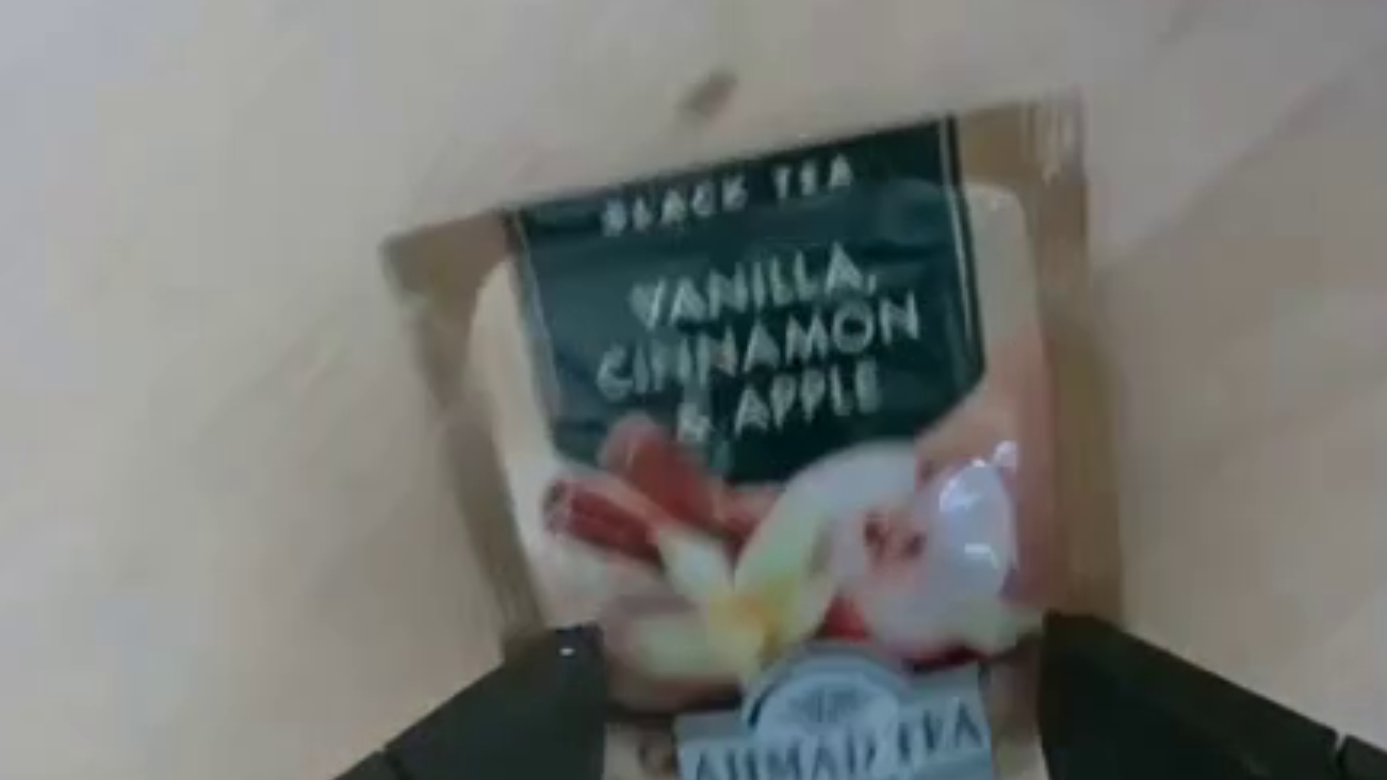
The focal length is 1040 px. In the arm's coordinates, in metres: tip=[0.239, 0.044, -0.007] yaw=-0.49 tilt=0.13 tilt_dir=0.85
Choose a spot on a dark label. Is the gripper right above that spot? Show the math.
Dark label: pixel (749, 289)
Spot straight below the gripper: (814, 644)
Error right in the image ≈ -0.007 m
Error up in the image ≈ 0.038 m
Image right, in the arm's axes = (cos(yaw), sin(yaw)) = (cos(-0.49), sin(-0.49)) = (0.882, -0.471)
Image up, in the arm's axes = (-sin(yaw), cos(yaw)) = (0.471, 0.882)
Move = error right × image right + error up × image up = -0.007 × (0.882, -0.471) + 0.038 × (0.471, 0.882) = (0.012, 0.037) m
New position = tip + move = (0.239, 0.044) + (0.012, 0.037) = (0.251, 0.081) m
Length of the move = √(0.012² + 0.037²) = 0.039 m
Lined up (within 0.02 m)? 0.039 ≥ 0.02, so no
